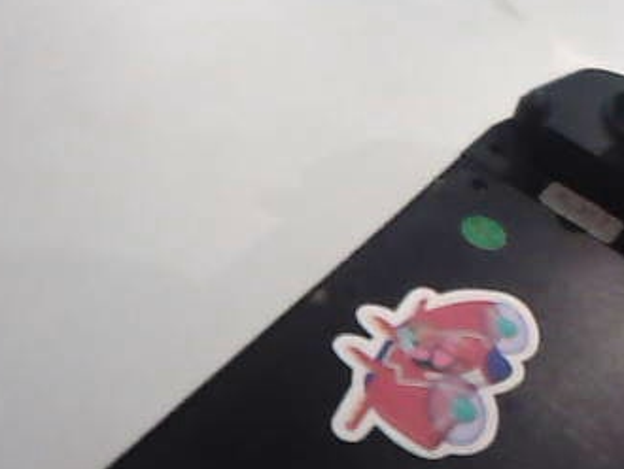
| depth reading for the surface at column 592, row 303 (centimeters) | 17.7 |
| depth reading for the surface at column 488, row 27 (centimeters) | 28.2 |
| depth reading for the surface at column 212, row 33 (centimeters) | 24.0 |
